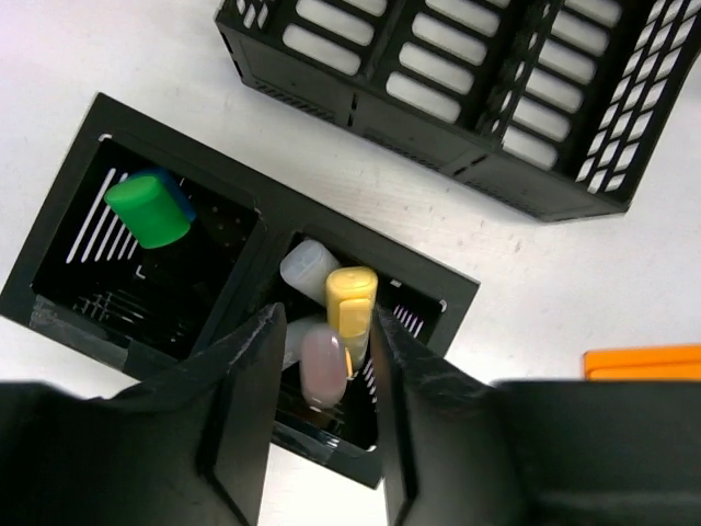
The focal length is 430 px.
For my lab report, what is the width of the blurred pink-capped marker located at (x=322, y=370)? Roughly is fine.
2cm
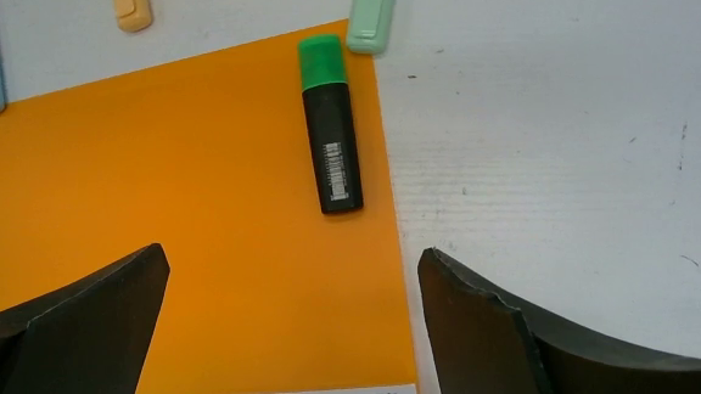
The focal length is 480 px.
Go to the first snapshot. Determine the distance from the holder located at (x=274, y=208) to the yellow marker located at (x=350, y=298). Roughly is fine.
5cm
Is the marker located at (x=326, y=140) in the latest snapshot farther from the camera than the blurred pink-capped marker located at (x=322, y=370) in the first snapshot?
Yes
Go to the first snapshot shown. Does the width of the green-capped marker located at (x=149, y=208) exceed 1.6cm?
Yes
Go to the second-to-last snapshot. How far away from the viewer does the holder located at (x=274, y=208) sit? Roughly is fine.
19cm
